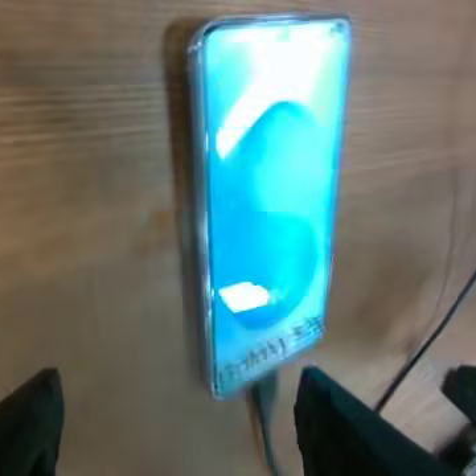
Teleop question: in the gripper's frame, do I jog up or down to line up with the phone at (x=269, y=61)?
Up.
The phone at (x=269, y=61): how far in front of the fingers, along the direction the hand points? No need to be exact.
7 cm.
